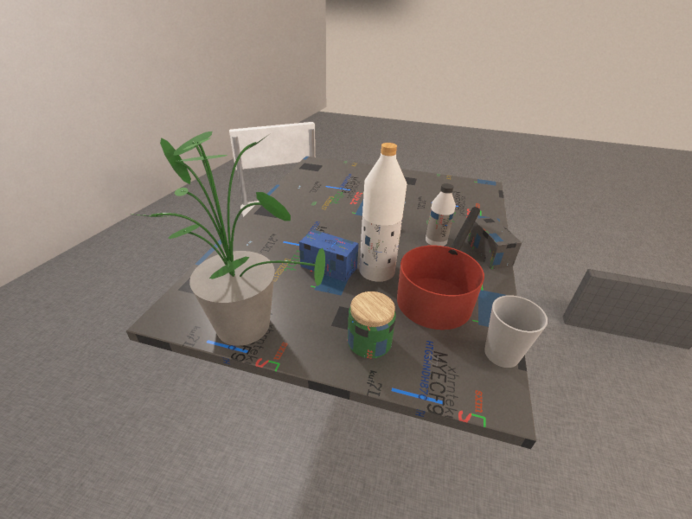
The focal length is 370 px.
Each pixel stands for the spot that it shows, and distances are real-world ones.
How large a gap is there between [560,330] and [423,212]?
1.27 m

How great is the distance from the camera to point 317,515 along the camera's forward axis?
1217 millimetres

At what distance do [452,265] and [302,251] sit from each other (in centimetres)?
35.1

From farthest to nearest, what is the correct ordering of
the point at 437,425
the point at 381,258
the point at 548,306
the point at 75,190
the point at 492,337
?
the point at 75,190 → the point at 548,306 → the point at 437,425 → the point at 381,258 → the point at 492,337

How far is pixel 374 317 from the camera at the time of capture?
25.12 inches

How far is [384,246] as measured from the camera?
2.661 feet

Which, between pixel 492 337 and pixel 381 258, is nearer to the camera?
pixel 492 337

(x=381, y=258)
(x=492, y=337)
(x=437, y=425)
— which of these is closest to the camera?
(x=492, y=337)

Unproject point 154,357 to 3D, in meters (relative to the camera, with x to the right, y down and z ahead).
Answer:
(-0.890, 0.456, 1.709)

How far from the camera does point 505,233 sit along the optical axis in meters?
0.92

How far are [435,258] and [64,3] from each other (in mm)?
2525

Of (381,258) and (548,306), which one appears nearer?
(381,258)

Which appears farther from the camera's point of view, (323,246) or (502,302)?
(323,246)

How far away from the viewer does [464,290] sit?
32.90 inches

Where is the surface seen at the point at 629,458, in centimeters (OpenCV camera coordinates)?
(107.5, 75.3, 139.5)

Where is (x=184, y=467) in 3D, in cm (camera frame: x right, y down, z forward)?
(-58.2, 75.0, 132.7)

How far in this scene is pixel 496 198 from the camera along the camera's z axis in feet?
4.05

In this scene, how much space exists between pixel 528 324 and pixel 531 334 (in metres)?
0.07

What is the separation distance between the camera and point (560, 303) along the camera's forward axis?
2.08m

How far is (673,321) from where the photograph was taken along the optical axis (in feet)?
5.79

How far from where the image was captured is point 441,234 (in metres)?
0.97

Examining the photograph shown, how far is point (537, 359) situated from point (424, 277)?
1.22 meters

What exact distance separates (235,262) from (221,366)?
4.157 feet
